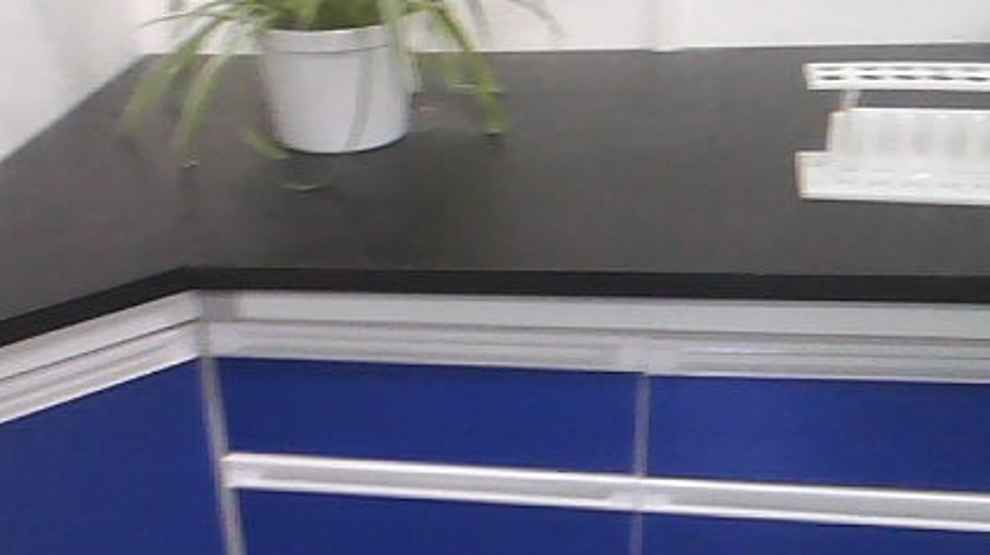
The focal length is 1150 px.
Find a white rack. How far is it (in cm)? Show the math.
Location: (941, 156)
Endpoints: (942, 203), (947, 62)
Span in the image = sqrt((947 - 942)^2 + (203 - 62)^2) = 141 px
Real span: about 12.7 cm
Distance from the camera = focal length * real span / span in the image = 1150 * 12.7 / 141 = 103.6 cm
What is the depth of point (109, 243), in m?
1.017
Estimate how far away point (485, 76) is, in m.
1.261
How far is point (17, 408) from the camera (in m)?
0.953
